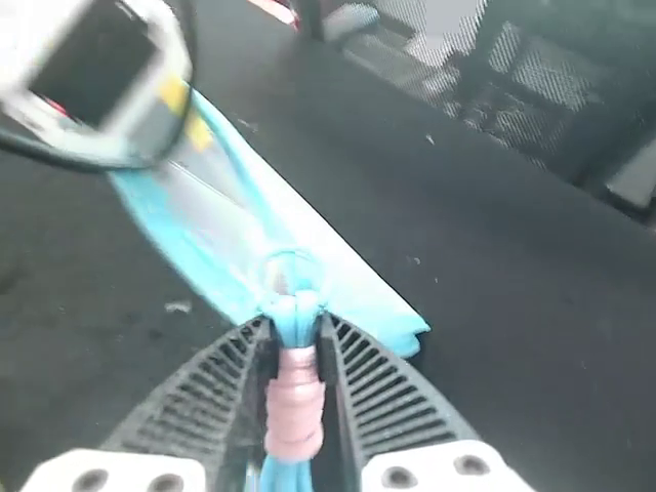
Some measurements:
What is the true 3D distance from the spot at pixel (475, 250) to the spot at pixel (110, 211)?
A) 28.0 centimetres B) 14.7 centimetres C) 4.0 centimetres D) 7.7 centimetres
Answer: A) 28.0 centimetres
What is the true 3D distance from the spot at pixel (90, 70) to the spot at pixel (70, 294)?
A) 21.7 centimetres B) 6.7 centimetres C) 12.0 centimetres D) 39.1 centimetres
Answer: A) 21.7 centimetres
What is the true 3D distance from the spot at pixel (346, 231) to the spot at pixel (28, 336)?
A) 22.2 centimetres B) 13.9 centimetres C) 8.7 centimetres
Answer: A) 22.2 centimetres
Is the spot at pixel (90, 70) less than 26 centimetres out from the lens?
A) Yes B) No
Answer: A) Yes
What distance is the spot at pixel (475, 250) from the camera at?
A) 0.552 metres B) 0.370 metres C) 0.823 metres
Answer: B) 0.370 metres
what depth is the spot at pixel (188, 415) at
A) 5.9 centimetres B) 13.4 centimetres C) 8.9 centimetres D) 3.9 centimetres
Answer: C) 8.9 centimetres
